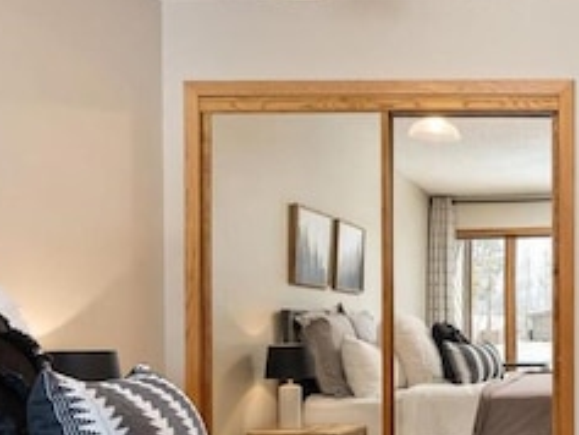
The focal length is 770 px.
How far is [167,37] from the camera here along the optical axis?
12.3 ft

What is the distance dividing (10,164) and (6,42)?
386 mm

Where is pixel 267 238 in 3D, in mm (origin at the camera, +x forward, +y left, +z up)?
(3594, 80, -102)

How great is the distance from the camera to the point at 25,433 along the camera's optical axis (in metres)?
1.44

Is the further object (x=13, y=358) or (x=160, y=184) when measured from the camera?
(x=160, y=184)

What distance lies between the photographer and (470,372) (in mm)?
3400

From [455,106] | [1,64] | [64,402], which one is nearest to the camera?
[64,402]

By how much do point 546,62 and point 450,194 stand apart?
27.9 inches

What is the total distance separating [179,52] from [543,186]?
170 centimetres

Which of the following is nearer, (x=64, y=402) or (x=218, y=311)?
(x=64, y=402)

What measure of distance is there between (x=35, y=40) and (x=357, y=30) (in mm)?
1255

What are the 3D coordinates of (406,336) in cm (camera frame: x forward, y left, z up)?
(343, -53, -53)

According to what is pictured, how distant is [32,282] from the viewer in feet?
9.36

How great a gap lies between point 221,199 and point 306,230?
41 cm

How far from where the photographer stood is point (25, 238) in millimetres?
2840

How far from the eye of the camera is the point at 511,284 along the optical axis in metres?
3.38

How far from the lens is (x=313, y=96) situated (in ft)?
11.5

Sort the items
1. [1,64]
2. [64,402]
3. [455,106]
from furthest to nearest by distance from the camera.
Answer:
[455,106], [1,64], [64,402]

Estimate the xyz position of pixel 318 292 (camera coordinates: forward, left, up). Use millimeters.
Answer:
(3468, -139, -333)

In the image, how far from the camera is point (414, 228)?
356cm

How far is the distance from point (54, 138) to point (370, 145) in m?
1.22

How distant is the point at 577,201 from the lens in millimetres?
3093

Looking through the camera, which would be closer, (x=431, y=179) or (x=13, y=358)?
(x=13, y=358)
